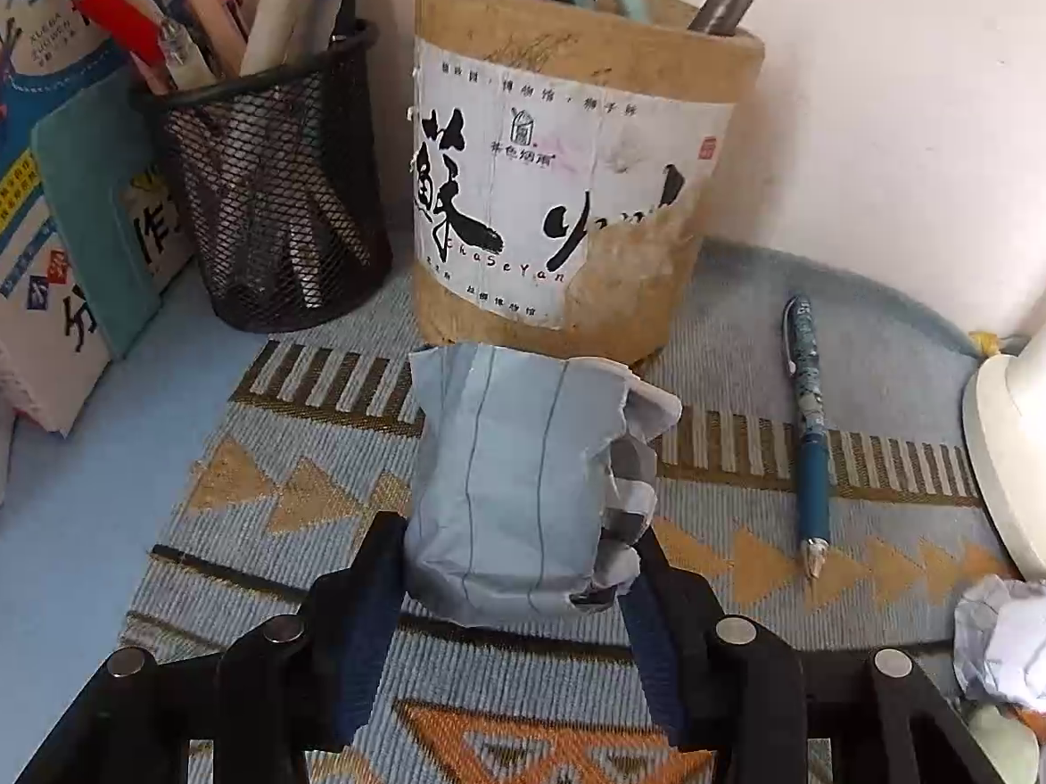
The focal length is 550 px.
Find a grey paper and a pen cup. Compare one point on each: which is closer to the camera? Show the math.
Grey paper: at (534, 495), depth ≈ 9.3 cm
Pen cup: at (267, 160), depth ≈ 15.1 cm
Depths: 9.3 < 15.1
Closer to the camera: grey paper
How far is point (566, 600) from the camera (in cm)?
9.0
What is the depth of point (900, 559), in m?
0.146
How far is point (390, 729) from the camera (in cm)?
11.0
